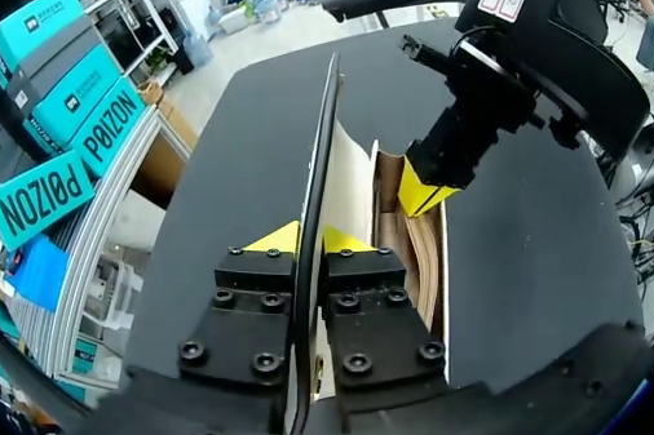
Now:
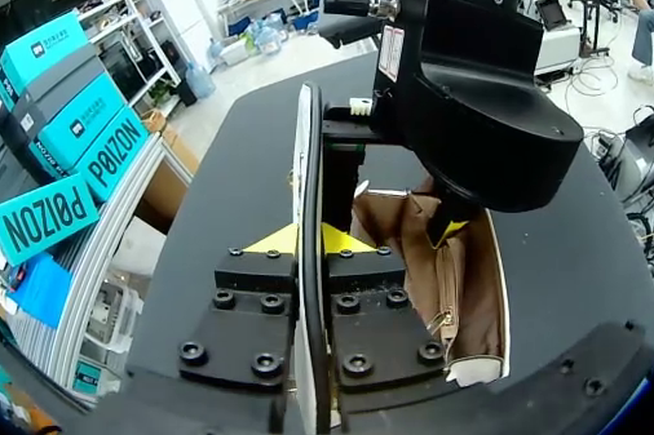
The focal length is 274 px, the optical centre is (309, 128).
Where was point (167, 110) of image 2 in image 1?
[163, 78]
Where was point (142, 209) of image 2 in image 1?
[139, 182]
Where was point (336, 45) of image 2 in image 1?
[340, 19]
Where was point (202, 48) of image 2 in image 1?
[200, 15]
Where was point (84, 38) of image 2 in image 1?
[80, 8]
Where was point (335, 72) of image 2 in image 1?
[343, 48]
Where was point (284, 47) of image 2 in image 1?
[285, 16]
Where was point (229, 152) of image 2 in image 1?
[229, 129]
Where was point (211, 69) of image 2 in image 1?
[209, 36]
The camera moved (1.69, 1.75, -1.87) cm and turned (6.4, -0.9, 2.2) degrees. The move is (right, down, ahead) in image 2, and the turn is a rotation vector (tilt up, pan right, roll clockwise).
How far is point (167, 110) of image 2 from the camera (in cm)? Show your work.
In image 1: (163, 78)
Lens distortion: too large to triangulate
Depth by eye: about 348.3 cm
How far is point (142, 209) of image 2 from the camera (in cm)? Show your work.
In image 1: (139, 182)
Lens distortion: too large to triangulate
Depth by eye: about 104.1 cm
